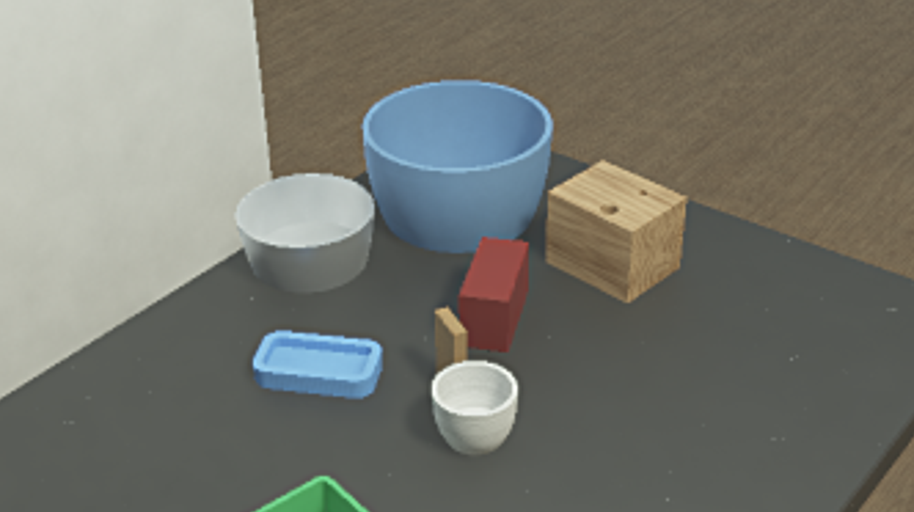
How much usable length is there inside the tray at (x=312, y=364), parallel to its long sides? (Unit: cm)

around 7.5 cm

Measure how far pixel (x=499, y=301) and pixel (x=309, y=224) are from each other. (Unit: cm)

around 23.4 cm

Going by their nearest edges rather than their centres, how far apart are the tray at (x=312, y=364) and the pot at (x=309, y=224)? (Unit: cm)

around 6.6 cm

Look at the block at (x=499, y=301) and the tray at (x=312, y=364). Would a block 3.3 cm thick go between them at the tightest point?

yes

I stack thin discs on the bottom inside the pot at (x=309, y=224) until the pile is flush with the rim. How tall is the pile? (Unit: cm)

around 4.2 cm

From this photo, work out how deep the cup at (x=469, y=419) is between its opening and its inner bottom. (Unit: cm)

around 3.4 cm

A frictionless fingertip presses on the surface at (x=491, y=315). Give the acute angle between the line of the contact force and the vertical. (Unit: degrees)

around 89°

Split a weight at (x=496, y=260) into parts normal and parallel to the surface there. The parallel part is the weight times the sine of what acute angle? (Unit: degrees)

around 0°

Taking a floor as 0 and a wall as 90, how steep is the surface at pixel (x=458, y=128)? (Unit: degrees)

around 82°

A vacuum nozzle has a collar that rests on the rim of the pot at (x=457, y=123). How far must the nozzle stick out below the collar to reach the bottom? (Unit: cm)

around 8.3 cm

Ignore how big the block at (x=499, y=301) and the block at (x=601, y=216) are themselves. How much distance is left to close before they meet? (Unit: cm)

around 4.3 cm

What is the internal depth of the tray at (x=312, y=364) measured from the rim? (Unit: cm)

around 0.9 cm

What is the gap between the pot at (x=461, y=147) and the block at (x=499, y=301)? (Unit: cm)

around 3.9 cm

